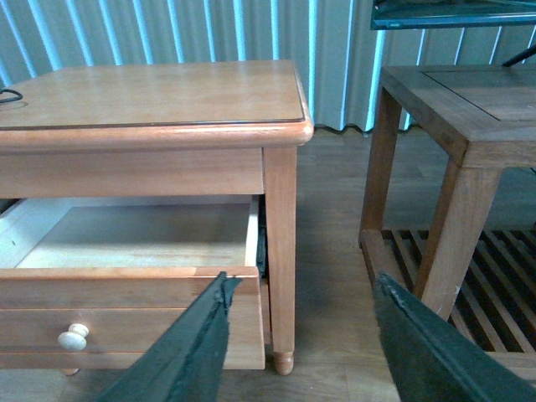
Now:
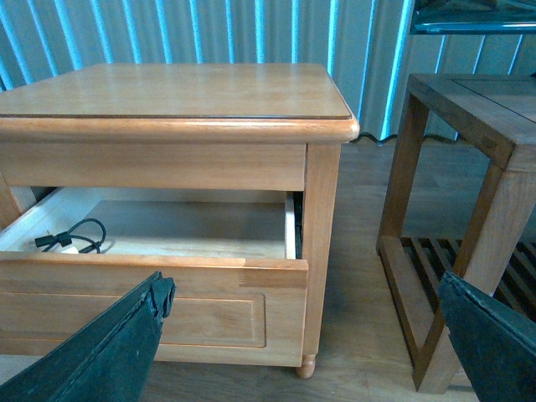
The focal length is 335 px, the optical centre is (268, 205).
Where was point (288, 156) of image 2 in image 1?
[244, 160]
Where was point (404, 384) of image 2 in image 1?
[382, 377]
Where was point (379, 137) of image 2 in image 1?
[364, 128]
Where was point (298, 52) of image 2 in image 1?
[279, 45]
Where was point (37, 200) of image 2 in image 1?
[2, 211]
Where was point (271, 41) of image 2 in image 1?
[252, 35]
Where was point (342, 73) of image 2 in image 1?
[324, 66]
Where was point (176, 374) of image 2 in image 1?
hidden
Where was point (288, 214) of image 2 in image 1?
[251, 217]
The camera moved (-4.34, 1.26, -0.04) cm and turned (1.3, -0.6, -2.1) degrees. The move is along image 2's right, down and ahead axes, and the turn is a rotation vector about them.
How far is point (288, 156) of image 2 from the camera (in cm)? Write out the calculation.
In image 1: (244, 160)
Lens distortion: small
Corrected for the turn = (244, 160) rotated by (-1.3, 0.6, 2.1) degrees = (249, 167)
Parallax in x = 249 − 288 = -39 px
Pixels from centre = 249 − 268 = -19 px
Depth = (focal length × move right − pixels from centre × move ahead) ÷ parallax = (335 × (-4.34) − (-19) × (-0.04)) ÷ (-39) = (-1453.9 − 0.76) ÷ (-39) = -1454.66 ÷ (-39) = 37.3 cm
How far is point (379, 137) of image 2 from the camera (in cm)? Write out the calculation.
In image 1: (364, 128)
Lens distortion: small
Corrected for the turn = (364, 128) rotated by (-1.3, 0.6, 2.1) degrees = (370, 139)
Parallax in x = 370 − 379 = -9 px, too small to triangulate
Depth ≈ 163.0 cm
